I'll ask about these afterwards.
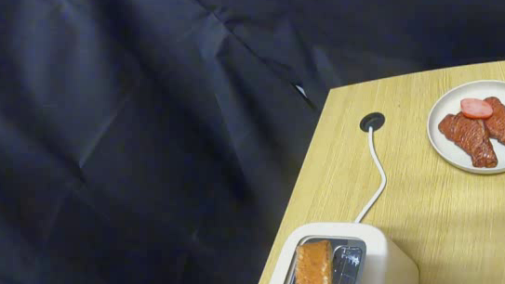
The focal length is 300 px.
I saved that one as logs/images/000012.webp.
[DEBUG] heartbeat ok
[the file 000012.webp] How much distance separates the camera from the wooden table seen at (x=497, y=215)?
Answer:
29.8 centimeters
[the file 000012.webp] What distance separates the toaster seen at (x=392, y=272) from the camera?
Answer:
23.4 centimeters
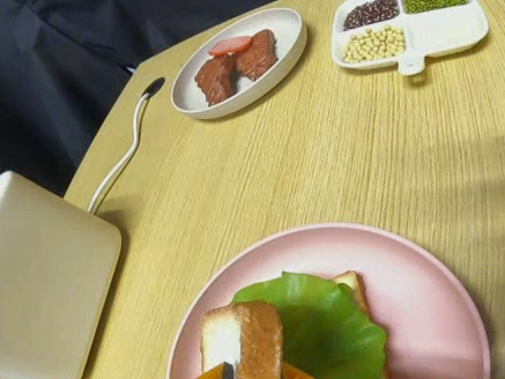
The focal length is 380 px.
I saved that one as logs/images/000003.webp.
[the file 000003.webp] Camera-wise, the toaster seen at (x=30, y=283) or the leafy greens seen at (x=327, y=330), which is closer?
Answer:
The leafy greens
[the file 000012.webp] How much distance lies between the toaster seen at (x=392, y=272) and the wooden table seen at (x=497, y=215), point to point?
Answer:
21.0 centimeters
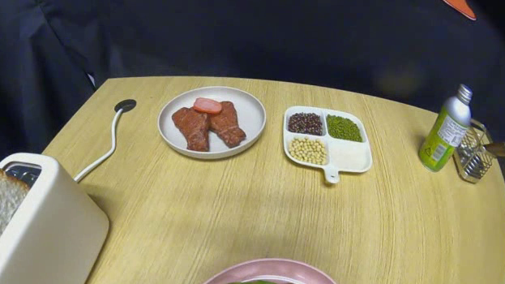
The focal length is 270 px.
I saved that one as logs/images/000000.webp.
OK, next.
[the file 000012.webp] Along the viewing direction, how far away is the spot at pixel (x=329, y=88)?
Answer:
99.1 centimeters
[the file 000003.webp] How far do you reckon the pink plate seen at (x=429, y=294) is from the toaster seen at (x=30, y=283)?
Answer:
32.0 centimeters
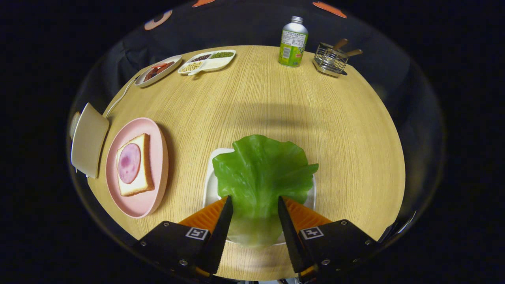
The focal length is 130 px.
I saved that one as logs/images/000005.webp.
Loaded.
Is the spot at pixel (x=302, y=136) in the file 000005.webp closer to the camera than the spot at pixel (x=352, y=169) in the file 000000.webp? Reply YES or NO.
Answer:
YES
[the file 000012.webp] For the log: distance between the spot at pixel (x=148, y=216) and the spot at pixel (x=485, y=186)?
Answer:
73.5 centimeters
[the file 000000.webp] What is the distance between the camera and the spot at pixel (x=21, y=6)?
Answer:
53.2 centimeters
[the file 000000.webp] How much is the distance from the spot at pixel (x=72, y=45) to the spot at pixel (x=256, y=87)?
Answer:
66.5 centimeters
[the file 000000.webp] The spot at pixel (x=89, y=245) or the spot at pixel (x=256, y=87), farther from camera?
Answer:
The spot at pixel (x=256, y=87)
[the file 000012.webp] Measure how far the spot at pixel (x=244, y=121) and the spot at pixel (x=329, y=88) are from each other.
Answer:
31.5 centimeters
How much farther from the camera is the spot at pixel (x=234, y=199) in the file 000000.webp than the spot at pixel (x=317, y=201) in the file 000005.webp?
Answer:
23.2 centimeters
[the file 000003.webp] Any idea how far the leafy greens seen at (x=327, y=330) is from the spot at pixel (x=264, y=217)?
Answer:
14.1 centimeters
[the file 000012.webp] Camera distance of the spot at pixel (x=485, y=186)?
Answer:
33.7 centimeters
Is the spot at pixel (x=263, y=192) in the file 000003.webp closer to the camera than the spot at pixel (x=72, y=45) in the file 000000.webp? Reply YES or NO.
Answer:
YES
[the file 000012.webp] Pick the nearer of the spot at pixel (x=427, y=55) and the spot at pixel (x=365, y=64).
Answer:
The spot at pixel (x=427, y=55)
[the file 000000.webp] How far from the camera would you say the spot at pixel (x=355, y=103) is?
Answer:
58.0 centimeters
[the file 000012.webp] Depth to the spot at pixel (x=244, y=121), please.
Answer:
93.4 centimeters
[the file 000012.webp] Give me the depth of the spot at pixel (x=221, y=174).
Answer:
88.9 centimeters
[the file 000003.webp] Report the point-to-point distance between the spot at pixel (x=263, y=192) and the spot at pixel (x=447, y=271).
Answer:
18.9 centimeters
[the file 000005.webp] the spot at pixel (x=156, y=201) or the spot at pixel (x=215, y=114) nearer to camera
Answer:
The spot at pixel (x=156, y=201)
